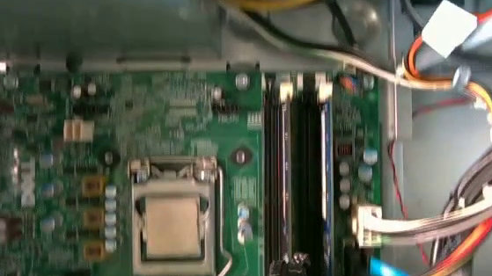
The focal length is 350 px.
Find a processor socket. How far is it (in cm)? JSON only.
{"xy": [172, 217], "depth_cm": 19.4}
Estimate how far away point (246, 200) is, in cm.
20.0
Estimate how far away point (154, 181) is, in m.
0.195
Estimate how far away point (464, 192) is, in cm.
15.7
